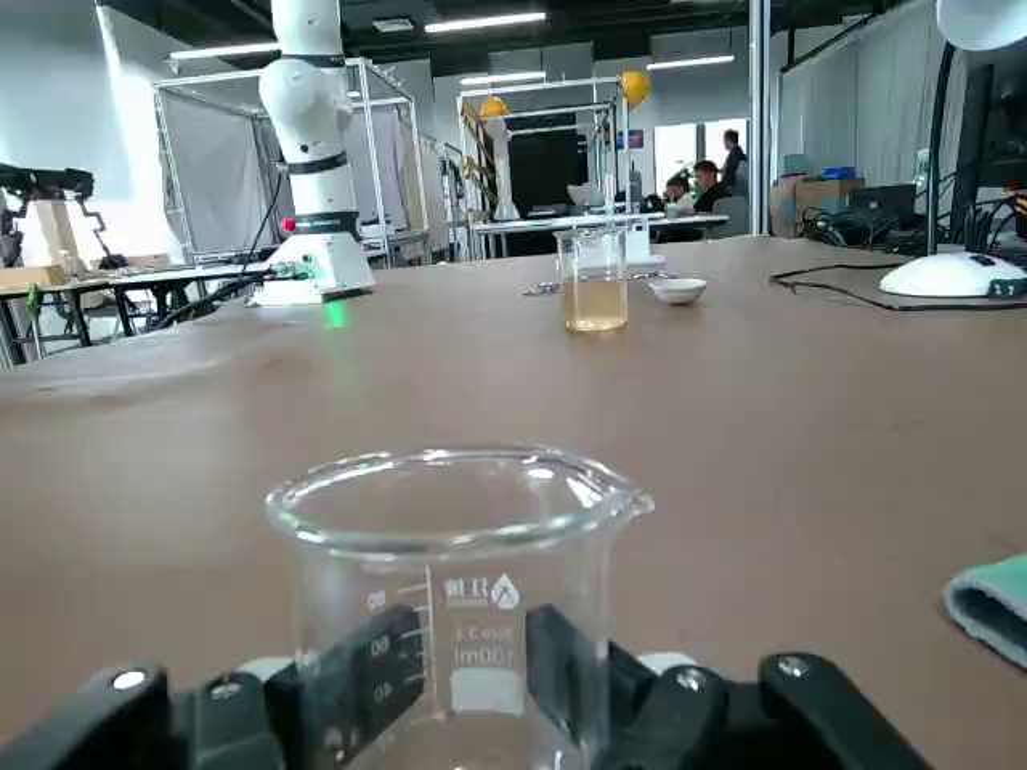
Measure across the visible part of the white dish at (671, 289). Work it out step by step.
Real size ≈ 5.7 cm
Edges: (653, 291), (703, 291)
Size in pixels = 703 - 653 = 50 px
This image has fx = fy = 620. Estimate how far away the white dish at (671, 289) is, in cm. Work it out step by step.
Distance from the camera = focal length × real size / size in pixels = 620 × 5.7 / 50 = 70.7 cm
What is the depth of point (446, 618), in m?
0.101
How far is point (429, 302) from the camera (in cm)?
99.2
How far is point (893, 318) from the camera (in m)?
0.581
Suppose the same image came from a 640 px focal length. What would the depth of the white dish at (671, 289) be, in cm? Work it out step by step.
Distance from the camera = focal length × real size / size in pixels = 640 × 5.7 / 50 = 73.0 cm
